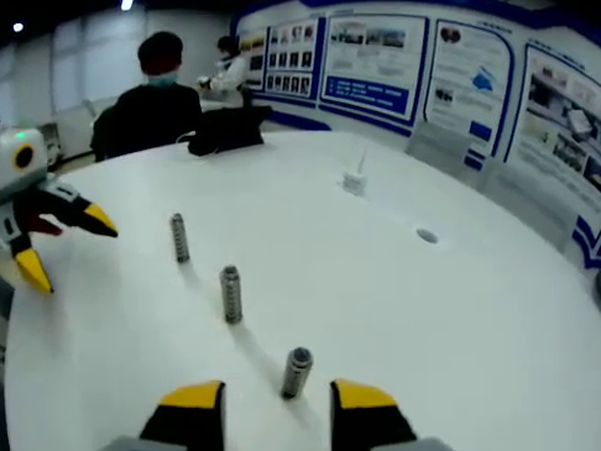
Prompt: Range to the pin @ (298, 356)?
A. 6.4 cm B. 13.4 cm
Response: B

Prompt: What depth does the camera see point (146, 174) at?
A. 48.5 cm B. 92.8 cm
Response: A

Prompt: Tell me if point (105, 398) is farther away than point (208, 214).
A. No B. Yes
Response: A

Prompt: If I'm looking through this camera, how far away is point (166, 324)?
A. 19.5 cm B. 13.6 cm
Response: A

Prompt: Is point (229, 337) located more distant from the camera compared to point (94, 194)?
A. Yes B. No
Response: B

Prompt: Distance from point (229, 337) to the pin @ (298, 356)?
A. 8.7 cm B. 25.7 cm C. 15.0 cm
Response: A

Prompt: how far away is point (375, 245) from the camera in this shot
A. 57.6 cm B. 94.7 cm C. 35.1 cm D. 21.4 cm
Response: C

